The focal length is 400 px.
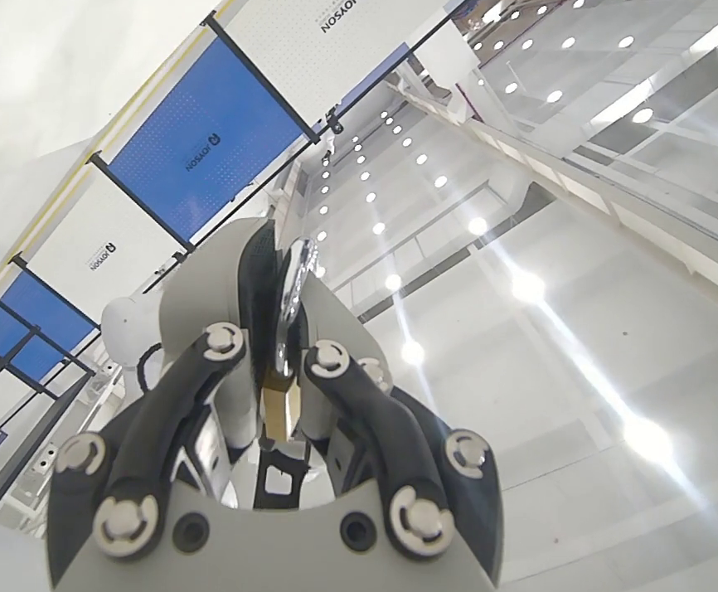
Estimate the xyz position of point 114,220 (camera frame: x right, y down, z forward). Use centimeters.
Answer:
(-245.8, -75.2, 359.6)

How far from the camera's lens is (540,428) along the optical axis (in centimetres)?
862.3

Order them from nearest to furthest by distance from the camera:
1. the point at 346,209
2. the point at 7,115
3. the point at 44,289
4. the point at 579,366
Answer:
the point at 7,115, the point at 44,289, the point at 579,366, the point at 346,209

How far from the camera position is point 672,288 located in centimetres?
773.3

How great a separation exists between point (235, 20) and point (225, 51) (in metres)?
0.238

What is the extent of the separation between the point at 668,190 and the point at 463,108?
522.9cm

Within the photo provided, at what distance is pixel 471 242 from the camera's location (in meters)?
10.906

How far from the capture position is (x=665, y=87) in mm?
8706

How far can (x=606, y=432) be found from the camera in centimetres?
790.0

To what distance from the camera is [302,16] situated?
2599 mm

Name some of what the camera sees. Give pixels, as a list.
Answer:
- key [298, 282]

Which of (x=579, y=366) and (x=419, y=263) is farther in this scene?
(x=419, y=263)

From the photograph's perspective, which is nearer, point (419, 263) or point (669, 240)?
point (669, 240)

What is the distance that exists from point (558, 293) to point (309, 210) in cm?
692.9

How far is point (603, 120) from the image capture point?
30.611 feet

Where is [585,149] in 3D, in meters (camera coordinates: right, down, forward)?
(5.151, -3.342, 9.601)

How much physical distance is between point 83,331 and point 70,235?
3.690ft

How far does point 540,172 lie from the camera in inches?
394.83
